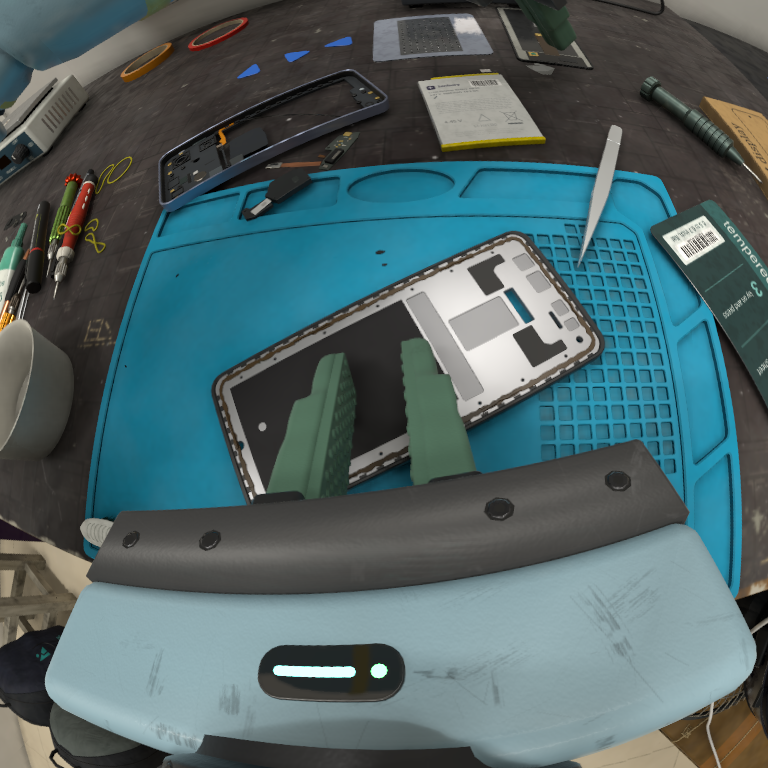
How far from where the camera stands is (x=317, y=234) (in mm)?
194

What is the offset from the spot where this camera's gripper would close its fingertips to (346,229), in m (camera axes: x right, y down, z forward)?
(-0.017, -0.074, 0.039)

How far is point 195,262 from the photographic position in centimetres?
20.4

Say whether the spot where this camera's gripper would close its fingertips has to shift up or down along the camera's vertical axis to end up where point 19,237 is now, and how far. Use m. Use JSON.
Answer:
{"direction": "up", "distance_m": 0.142}

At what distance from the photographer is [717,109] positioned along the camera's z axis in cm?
18.3

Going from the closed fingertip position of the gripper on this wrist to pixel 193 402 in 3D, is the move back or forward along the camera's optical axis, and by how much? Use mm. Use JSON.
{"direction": "forward", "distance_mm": 22}

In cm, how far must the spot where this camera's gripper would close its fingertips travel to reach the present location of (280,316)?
6.1

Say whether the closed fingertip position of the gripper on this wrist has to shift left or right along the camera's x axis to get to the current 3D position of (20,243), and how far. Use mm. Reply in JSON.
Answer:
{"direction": "left", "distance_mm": 362}

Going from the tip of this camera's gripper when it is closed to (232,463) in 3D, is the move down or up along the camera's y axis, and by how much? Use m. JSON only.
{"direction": "down", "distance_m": 0.040}

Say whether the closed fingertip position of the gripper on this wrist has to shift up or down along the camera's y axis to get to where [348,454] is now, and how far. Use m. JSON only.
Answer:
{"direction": "down", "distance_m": 0.028}

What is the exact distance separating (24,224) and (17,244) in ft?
0.08

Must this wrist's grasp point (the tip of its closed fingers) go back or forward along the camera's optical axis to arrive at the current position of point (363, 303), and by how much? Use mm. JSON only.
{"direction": "forward", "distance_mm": 19}

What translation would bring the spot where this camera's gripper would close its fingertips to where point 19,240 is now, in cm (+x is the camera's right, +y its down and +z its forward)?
(-36.3, -13.8, 10.3)

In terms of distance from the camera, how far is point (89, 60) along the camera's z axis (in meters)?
0.40

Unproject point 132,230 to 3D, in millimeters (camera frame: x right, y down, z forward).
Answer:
(-185, -113, 233)

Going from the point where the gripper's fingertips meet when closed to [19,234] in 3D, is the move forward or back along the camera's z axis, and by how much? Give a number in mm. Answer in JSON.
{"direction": "forward", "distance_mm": 104}

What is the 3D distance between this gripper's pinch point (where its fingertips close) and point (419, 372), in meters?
0.03

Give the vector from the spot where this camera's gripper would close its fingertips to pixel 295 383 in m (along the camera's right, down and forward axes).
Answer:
(-0.035, 0.006, 0.012)
